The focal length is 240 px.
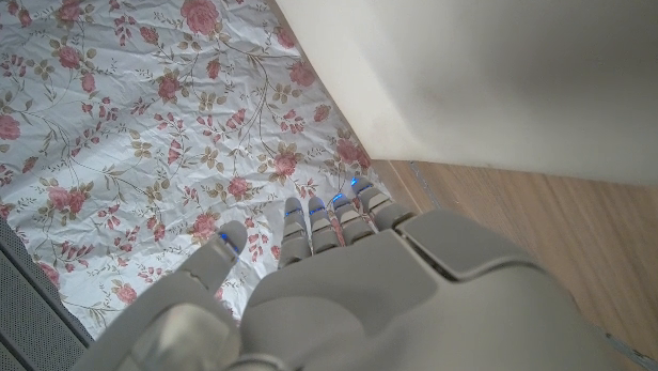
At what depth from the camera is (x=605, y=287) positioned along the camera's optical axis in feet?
0.516

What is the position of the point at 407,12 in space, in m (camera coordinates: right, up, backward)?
(0.049, 0.100, -0.154)

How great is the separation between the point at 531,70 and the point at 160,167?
678 mm

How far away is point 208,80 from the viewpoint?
564mm

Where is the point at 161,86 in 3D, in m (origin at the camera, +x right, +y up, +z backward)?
(-0.404, 0.220, -0.562)

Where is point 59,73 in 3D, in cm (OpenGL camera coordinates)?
(-64.3, 24.5, -54.6)

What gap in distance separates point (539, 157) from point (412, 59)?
0.098 m

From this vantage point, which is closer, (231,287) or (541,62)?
(541,62)

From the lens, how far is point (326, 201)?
575 millimetres

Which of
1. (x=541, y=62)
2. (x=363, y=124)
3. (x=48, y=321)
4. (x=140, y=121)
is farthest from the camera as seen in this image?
(x=48, y=321)

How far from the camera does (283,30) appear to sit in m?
0.569

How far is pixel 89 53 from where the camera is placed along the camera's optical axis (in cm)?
54.7

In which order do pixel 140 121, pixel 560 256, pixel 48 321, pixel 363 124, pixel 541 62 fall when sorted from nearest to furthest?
pixel 541 62 < pixel 560 256 < pixel 363 124 < pixel 140 121 < pixel 48 321

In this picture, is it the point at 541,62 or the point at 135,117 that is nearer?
the point at 541,62

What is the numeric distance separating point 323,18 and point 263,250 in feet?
1.496

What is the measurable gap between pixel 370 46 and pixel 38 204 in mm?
849

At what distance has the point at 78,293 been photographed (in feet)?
1.844

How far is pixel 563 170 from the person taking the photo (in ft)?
0.409

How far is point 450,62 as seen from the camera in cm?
14.8

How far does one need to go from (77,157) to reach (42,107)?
14.0cm

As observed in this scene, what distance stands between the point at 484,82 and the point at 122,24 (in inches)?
30.15

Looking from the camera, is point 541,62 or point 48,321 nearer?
point 541,62

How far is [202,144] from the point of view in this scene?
56.5 cm
